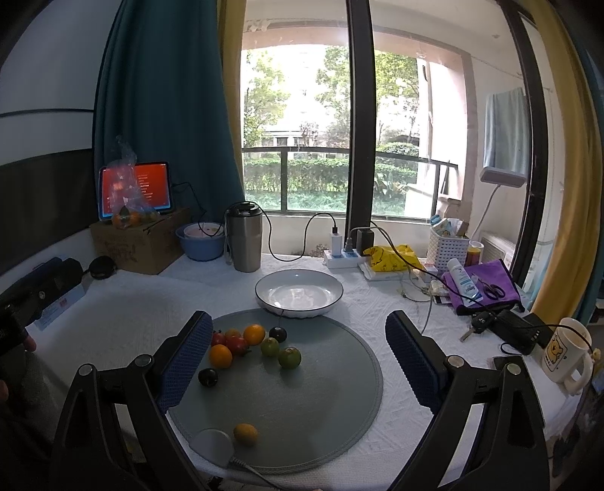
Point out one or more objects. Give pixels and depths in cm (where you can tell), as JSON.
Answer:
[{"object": "steel tumbler", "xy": [245, 238], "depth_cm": 55.5}, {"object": "mat", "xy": [332, 370], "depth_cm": 29.6}, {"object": "empty white bowl", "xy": [299, 293], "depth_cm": 49.4}, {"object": "round white puck", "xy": [211, 446]}, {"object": "power strip", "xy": [345, 259], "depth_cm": 61.6}, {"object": "cardboard box", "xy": [140, 238], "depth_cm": 48.3}]

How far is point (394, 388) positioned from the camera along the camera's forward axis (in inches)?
9.99

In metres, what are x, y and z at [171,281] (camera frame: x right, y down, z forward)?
(-0.315, 0.087, 0.512)

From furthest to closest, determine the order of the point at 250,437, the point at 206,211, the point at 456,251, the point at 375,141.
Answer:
1. the point at 206,211
2. the point at 375,141
3. the point at 456,251
4. the point at 250,437

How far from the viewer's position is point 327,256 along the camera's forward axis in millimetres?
629

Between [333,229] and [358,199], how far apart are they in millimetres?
125

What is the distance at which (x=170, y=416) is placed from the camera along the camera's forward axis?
198 mm

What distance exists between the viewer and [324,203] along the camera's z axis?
2.152 metres

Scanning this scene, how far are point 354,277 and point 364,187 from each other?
274 mm

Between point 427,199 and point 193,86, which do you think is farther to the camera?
point 427,199

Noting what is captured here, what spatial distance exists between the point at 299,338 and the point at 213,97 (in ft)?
1.909

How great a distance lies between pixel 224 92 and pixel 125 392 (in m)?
0.613

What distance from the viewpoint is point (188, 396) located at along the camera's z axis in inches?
9.20

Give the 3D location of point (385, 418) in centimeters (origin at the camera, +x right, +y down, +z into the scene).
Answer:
(10.6, 21.0, 21.2)

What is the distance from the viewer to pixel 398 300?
0.459m

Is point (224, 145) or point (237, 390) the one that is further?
point (224, 145)

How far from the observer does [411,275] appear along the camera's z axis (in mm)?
540

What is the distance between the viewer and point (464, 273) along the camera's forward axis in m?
0.419
